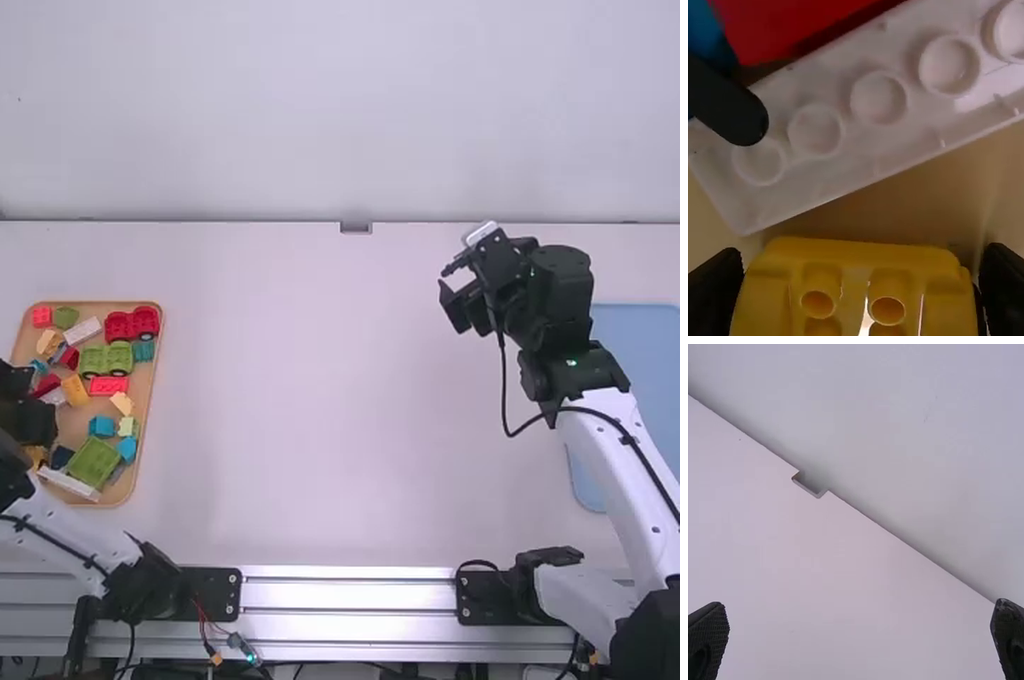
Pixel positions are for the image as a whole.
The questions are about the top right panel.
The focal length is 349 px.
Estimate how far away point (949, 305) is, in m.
0.076
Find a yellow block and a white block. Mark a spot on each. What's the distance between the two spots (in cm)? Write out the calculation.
Yellow block: at (852, 306), depth ≈ 8.1 cm
White block: at (898, 92), depth ≈ 7.4 cm
Difference in the image plane ≈ 5.0 cm
Depth difference = 8.1 - 7.4 = 0.7 cm
Distance = √(difference in the image plane² + depth difference²) = √(5.0² + 0.7²) = 5.0 cm
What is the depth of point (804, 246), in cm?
8.9
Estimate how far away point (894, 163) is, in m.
0.080
